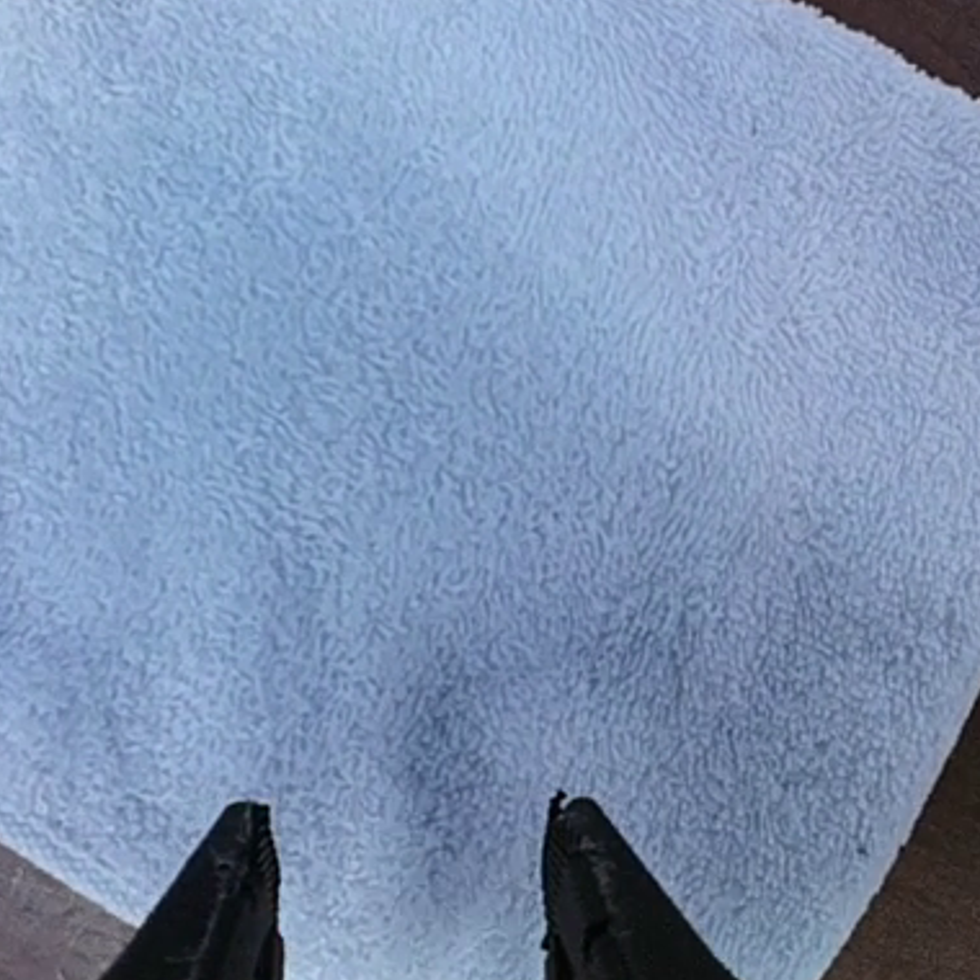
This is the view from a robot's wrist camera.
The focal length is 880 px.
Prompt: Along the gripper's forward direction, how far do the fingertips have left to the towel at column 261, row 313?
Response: 5.4 cm.

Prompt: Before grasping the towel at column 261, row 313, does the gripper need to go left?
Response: Yes.

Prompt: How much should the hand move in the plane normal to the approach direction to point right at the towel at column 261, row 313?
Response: Left 2.1 cm, up 4.5 cm.

